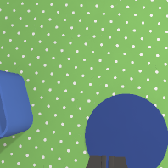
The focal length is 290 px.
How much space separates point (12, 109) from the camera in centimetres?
35.2

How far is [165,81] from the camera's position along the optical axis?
36.7 cm

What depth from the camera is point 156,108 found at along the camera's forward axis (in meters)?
0.365

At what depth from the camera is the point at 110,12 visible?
0.387 meters

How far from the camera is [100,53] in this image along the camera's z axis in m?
0.388
